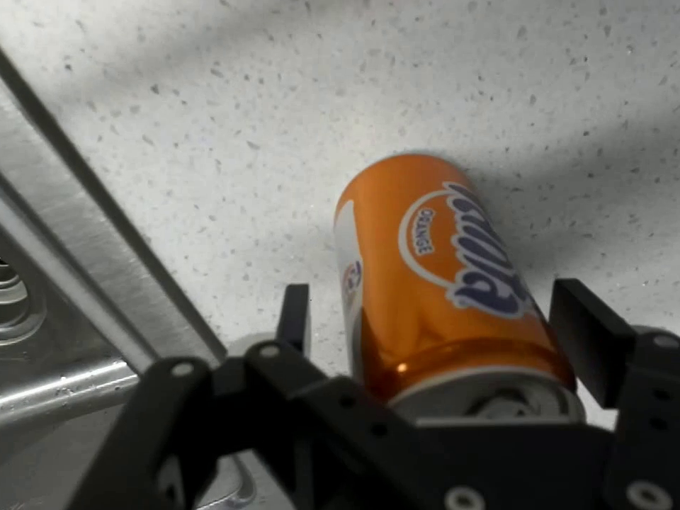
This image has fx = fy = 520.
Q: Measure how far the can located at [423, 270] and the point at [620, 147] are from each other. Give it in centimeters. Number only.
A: 11.3
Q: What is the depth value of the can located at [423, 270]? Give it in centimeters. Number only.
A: 13.8
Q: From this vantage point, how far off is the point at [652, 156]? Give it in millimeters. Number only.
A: 201
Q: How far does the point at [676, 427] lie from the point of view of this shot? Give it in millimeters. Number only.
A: 82
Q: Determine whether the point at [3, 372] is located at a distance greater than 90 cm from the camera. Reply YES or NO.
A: NO
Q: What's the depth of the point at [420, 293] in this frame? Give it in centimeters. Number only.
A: 13.2
